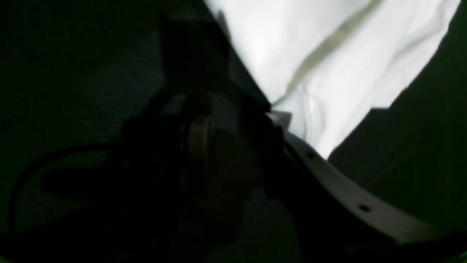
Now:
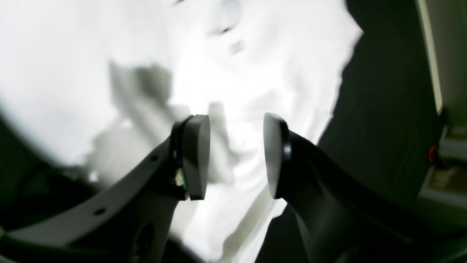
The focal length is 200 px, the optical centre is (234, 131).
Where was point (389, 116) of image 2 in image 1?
out of view
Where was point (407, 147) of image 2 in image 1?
out of view
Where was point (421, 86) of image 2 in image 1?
out of view
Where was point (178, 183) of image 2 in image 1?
on the gripper
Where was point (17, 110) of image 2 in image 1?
out of view
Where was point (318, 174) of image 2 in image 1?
on the gripper
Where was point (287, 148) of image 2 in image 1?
on the gripper
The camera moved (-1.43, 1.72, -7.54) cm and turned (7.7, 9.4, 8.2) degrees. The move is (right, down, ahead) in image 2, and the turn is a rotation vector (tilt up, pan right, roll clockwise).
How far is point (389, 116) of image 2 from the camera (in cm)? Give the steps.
Match in image 1: out of view, so can't triangulate
Depth ≈ 41.8 cm
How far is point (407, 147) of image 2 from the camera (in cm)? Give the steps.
Match in image 1: out of view, so can't triangulate
Depth ≈ 49.0 cm
